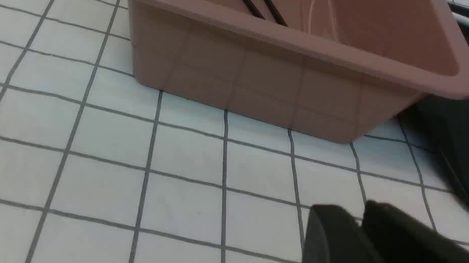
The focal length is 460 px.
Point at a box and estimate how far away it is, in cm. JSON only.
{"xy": [255, 73], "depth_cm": 27.8}
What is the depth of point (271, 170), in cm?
29.4
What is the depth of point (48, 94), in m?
0.289
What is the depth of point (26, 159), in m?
0.252
